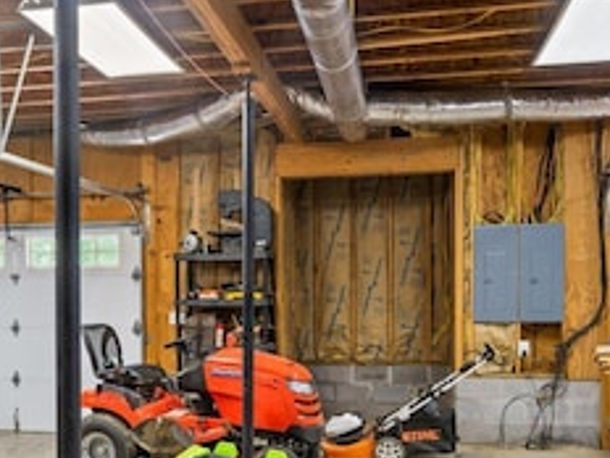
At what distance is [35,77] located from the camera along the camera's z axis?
16.8ft

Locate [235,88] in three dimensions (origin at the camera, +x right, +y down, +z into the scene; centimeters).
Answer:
(-53, -101, 523)

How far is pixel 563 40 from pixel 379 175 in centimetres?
214

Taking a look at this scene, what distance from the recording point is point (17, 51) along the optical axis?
15.1ft

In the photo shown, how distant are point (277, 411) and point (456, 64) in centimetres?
263

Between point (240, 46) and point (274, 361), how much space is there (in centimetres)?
195

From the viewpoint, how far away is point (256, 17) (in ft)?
13.2

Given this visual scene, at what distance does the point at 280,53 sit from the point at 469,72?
138 centimetres

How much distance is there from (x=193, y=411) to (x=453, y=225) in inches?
107

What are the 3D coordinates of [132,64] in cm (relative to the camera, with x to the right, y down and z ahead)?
(-107, -99, 437)

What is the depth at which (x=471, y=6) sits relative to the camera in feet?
12.9

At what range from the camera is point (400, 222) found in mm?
6380

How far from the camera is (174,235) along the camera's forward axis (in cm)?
611

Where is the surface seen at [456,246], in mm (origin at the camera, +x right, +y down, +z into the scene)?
(1219, 168, 5772)

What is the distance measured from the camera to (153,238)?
6123mm

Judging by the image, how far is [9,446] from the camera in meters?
5.52

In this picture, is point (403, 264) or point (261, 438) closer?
point (261, 438)

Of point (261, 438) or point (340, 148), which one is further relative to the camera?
point (340, 148)

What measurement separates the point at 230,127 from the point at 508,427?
10.8 ft
